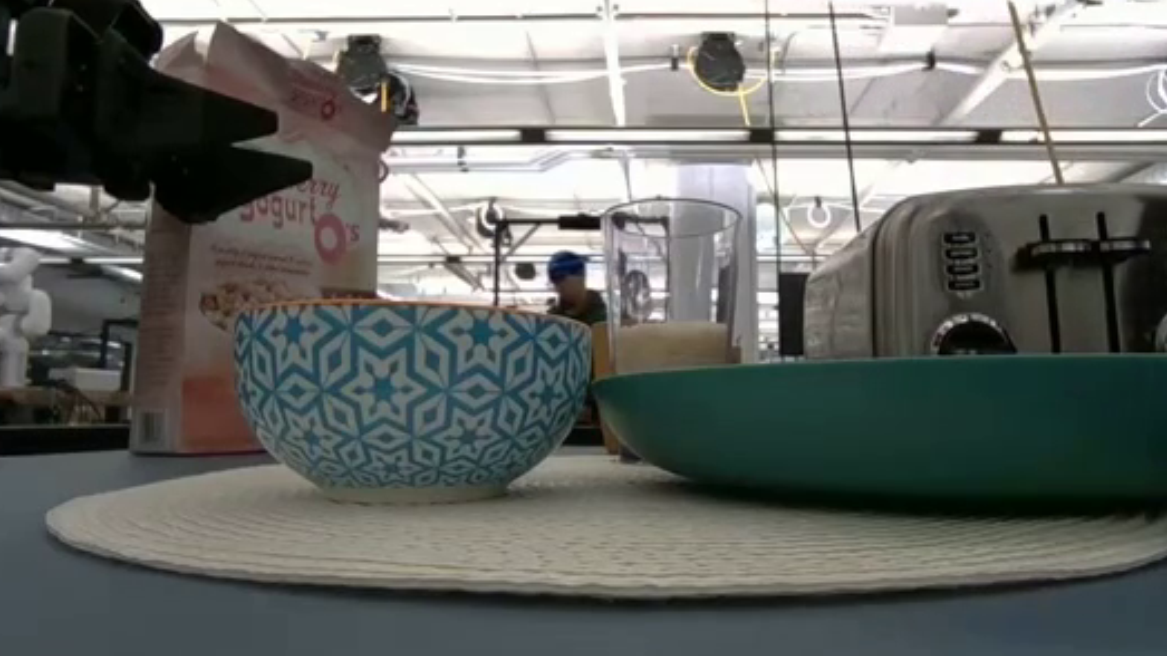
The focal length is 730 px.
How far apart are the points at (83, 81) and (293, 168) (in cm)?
12.9
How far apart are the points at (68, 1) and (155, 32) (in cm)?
4.7
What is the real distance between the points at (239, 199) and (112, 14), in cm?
11.6
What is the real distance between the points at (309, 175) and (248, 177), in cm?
3.7
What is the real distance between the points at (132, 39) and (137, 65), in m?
0.08
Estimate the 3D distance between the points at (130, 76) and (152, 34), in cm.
9.8
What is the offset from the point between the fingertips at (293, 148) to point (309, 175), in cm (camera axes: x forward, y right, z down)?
3.8, -0.8, 0.7
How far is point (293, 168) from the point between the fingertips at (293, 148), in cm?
4.1
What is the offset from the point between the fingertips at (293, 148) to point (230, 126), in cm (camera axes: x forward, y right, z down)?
-5.1, -0.8, 0.2
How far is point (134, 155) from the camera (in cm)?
36.5
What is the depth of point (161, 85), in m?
0.37
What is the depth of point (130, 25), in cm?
41.3
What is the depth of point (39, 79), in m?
0.32
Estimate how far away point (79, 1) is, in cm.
39.3
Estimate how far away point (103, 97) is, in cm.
34.5
